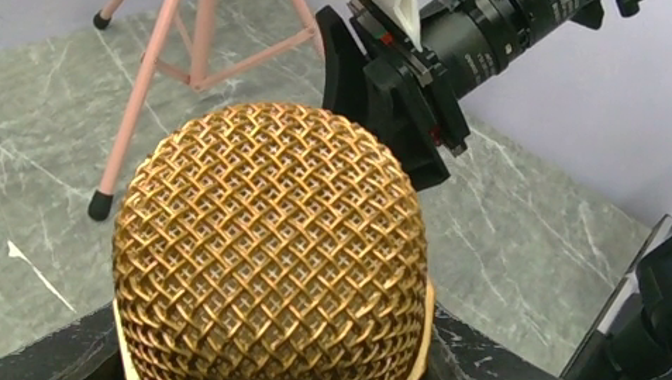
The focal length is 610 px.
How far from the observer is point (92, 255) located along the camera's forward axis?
21.16 inches

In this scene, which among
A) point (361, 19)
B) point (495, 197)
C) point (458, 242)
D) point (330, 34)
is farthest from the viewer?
point (495, 197)

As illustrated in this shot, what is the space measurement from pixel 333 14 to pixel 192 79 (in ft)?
1.261

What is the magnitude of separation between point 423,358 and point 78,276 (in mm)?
491

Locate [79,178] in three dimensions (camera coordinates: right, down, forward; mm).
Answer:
(-258, -12, 601)

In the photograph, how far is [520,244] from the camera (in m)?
0.696

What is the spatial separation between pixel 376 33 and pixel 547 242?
18.75 inches

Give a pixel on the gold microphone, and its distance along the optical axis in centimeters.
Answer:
[268,277], 7.7 centimeters

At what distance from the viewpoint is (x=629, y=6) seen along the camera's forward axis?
12.70 inches

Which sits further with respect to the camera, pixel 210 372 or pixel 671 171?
pixel 671 171

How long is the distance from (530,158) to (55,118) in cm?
59.7

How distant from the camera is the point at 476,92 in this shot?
35.56 inches

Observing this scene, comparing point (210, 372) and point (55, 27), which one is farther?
point (55, 27)

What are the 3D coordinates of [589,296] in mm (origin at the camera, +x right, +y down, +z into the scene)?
(273, 115, 661)

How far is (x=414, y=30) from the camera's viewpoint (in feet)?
1.014

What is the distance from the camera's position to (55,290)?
0.501 m

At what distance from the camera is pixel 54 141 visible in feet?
2.063

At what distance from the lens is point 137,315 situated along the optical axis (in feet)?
0.258
